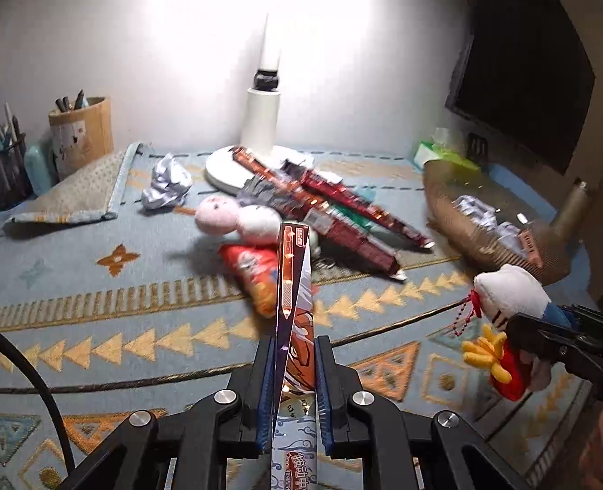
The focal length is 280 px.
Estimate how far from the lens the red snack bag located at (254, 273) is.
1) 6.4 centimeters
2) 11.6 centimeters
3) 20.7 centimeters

3

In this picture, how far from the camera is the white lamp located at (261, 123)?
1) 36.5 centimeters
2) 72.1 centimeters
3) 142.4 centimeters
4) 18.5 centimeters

1

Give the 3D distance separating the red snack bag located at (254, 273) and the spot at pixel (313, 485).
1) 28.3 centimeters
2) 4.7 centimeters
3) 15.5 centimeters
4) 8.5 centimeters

3

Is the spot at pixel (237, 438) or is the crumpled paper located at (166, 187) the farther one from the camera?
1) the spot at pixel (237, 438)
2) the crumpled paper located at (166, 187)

2

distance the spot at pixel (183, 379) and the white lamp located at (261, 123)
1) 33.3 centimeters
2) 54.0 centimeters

1

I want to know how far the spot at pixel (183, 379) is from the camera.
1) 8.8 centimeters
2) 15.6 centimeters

2

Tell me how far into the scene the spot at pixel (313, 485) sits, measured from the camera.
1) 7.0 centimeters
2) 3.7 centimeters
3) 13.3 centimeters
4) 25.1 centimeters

1

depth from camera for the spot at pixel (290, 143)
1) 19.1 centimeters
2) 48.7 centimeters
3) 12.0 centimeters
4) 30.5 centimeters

2

